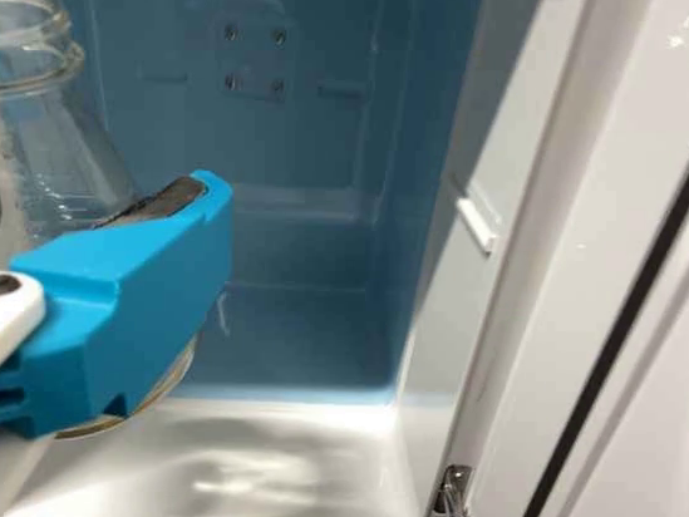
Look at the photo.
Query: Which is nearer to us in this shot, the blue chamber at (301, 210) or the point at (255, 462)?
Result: point at (255, 462)
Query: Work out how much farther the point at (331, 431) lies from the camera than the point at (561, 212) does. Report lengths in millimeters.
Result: 134
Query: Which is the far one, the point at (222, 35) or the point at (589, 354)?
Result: point at (222, 35)
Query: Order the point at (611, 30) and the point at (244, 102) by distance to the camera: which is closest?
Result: point at (611, 30)
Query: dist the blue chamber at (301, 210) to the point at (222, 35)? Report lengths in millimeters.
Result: 128
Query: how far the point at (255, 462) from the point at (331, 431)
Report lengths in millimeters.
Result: 48
